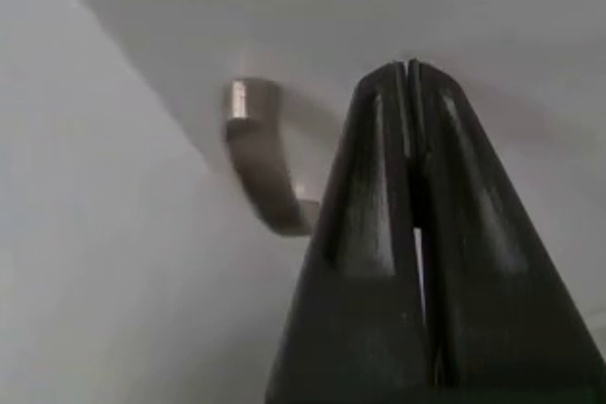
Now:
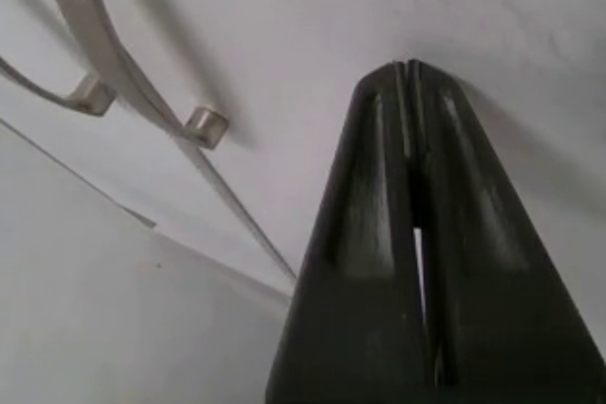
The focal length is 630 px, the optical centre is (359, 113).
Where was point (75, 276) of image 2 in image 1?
[141, 180]
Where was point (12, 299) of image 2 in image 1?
[82, 196]
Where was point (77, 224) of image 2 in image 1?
[145, 135]
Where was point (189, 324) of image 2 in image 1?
[242, 231]
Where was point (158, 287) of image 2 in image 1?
[216, 196]
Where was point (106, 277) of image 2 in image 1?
[169, 184]
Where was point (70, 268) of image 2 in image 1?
[136, 173]
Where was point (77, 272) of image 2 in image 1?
[143, 177]
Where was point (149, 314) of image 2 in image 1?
[206, 220]
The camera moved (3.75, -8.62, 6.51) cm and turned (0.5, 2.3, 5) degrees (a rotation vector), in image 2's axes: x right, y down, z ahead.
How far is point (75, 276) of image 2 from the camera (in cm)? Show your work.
In image 1: (141, 180)
Lens distortion: small
Corrected for the turn = (141, 180) rotated by (-0.5, -2.3, -5) degrees = (119, 207)
Parallax in y = 207 - 276 = -69 px
Pixels from centre = 207 - 113 = 94 px
Depth = (focal length * move down - pixels from centre * move ahead) / parallax = (630 * (-8.62) - 94 * 6.51) / (-69) = (-5430.6 - 611.94) / (-69) = -6042.54 / (-69) = 87.6 cm
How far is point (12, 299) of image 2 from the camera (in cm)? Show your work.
In image 1: (82, 196)
Lens distortion: small
Corrected for the turn = (82, 196) rotated by (-0.5, -2.3, -5) degrees = (60, 229)
Parallax in y = 229 - 299 = -70 px
Pixels from centre = 229 - 113 = 116 px
Depth = (focal length * move down - pixels from centre * move ahead) / parallax = (630 * (-8.62) - 116 * 6.51) / (-70) = (-5430.6 - 755.16) / (-70) = -6185.76 / (-70) = 88.4 cm
